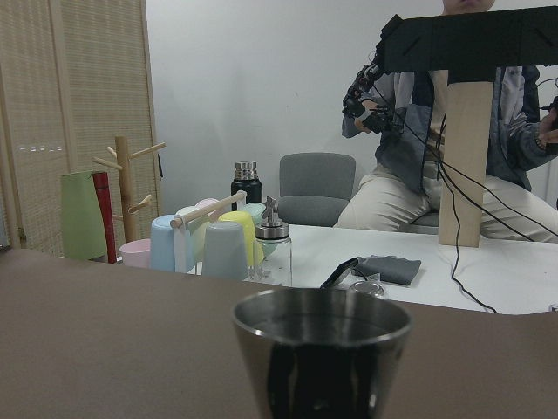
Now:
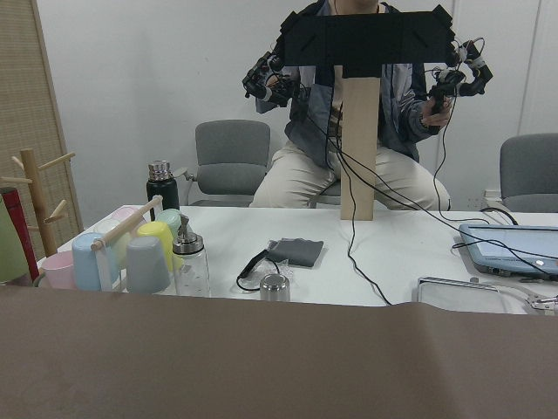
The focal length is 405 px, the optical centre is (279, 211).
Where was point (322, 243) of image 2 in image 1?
[419, 262]
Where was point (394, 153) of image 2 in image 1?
[501, 181]
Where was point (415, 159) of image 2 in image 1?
[526, 188]
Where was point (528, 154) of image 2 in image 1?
out of view
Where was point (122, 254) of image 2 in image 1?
[200, 243]
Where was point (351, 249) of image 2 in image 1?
[456, 272]
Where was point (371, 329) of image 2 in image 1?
[507, 337]
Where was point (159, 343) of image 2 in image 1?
[233, 323]
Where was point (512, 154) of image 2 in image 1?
out of view
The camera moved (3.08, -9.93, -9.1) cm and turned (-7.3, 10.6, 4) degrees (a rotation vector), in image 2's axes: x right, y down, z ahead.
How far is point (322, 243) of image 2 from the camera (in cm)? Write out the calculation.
In image 1: (419, 262)
Lens distortion: small
Corrected for the turn = (419, 262) rotated by (7.3, -10.6, -4) degrees = (340, 202)
Parallax in y = 202 - 243 = -41 px
Pixels from centre = 202 - 211 = -9 px
Depth = (focal length · move down - pixels from centre · move ahead) / parallax = (405 · (-9.93) - (-9) · (-9.1)) / (-41) = (-4021.65 - 81.9) / (-41) = -4103.55 / (-41) = 100.1 cm
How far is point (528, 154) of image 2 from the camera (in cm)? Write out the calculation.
In image 1: out of view, so can't triangulate
Depth ≈ 165.7 cm
